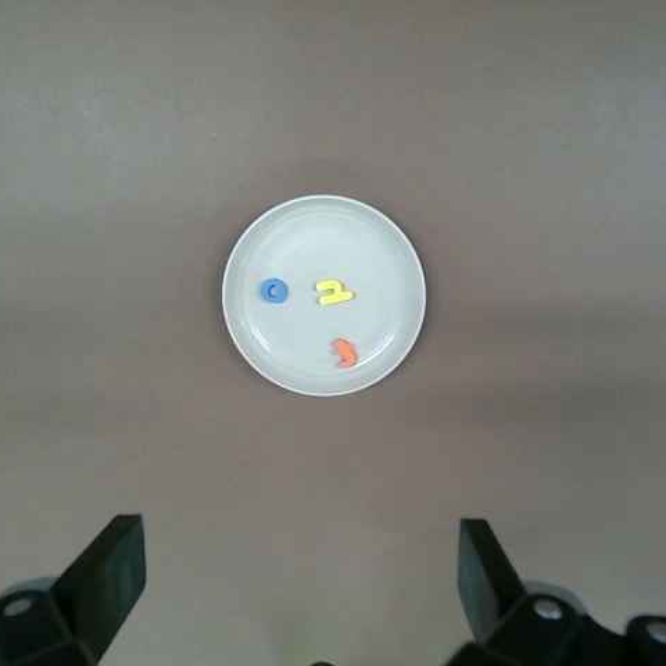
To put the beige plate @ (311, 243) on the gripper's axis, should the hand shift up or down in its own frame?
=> Move up.
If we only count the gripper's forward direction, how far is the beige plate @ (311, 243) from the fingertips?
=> 15.1 in ahead.
